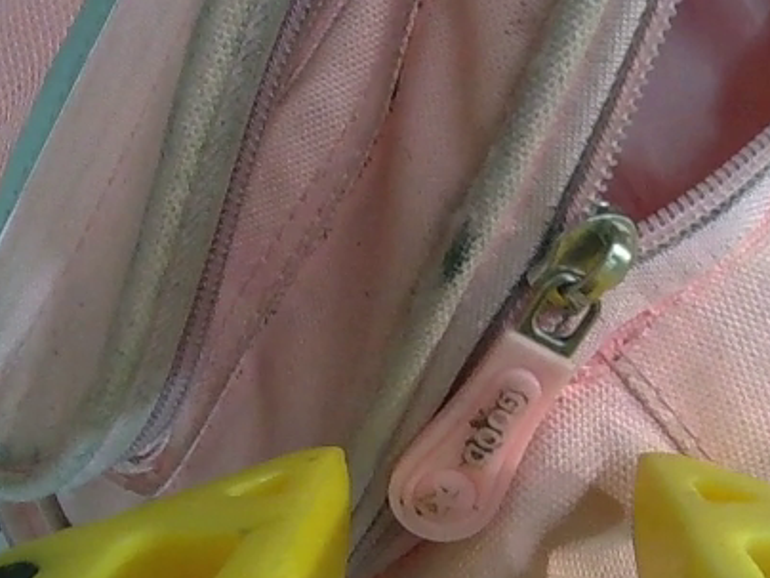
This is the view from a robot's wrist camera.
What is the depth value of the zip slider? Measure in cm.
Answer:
10.1 cm
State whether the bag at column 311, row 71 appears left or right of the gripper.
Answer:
left
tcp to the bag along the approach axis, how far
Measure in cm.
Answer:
4.8 cm
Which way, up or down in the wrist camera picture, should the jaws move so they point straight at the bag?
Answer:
up
